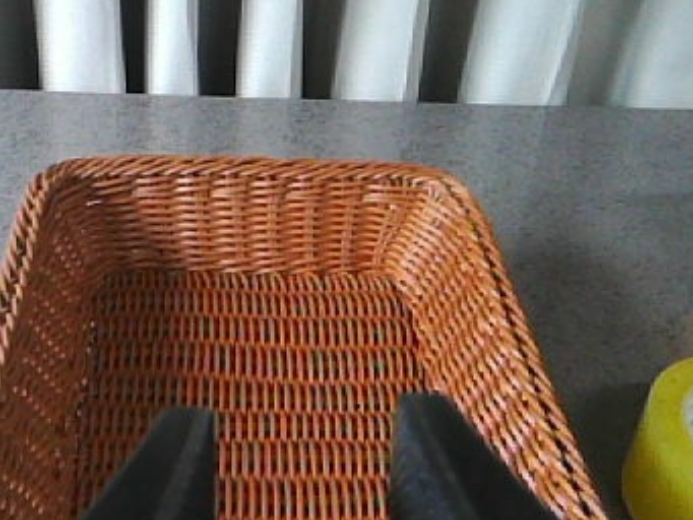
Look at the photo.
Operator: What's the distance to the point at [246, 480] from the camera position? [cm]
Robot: Looks like 44.2 centimeters.
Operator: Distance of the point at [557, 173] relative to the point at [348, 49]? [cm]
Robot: Roughly 18.3 centimeters.
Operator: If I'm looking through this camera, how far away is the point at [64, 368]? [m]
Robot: The point at [64, 368] sits about 0.467 meters away.
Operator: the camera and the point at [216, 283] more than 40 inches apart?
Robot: Nope
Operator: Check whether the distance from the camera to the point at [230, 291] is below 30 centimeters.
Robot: Nope
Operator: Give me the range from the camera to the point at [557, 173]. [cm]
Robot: Close to 71.8 centimeters.
